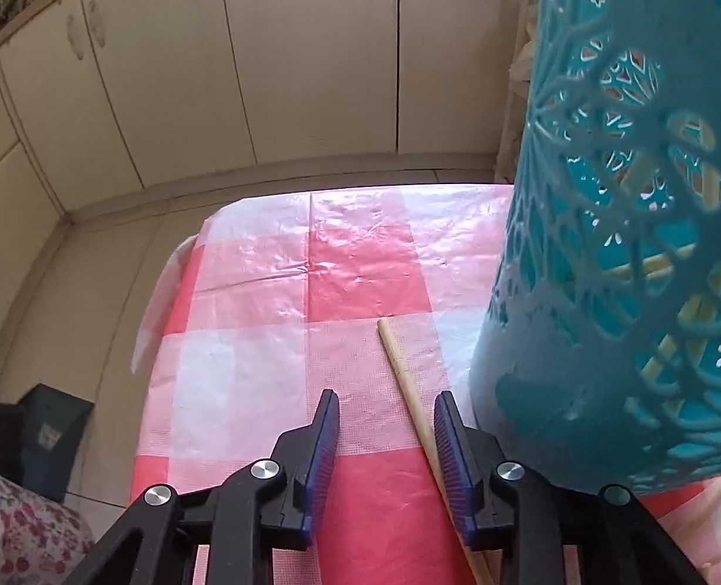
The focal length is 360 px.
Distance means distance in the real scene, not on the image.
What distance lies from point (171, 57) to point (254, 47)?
206 mm

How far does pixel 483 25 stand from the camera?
23.68 inches

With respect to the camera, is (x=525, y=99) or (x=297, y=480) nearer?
(x=297, y=480)

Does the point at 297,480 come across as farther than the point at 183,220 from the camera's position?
No

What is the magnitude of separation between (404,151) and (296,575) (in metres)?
0.939

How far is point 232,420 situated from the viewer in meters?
0.131

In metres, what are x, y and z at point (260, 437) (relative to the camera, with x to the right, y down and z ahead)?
(-0.039, 0.055, 0.127)

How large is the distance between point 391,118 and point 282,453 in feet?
2.863

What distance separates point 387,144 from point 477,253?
789 mm

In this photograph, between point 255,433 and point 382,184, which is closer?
point 255,433

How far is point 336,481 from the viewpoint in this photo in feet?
0.382

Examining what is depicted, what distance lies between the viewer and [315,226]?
0.648 ft

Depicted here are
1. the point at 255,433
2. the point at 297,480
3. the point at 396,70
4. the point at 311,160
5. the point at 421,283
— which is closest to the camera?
the point at 297,480

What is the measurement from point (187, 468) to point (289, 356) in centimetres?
6.4

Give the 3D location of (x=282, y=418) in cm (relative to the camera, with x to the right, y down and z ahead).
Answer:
(-3.0, 4.8, 13.2)

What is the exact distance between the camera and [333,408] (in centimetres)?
11.6

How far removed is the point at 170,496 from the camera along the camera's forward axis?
0.065 metres

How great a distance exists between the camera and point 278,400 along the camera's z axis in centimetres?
13.6

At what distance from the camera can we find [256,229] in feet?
0.650

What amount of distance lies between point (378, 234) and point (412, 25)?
70.3 centimetres

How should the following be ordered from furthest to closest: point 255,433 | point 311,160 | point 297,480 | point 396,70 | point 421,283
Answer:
point 311,160, point 396,70, point 421,283, point 255,433, point 297,480

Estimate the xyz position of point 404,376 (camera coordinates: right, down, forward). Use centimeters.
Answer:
(1.7, 3.3, 13.8)

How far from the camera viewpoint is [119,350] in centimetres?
66.3
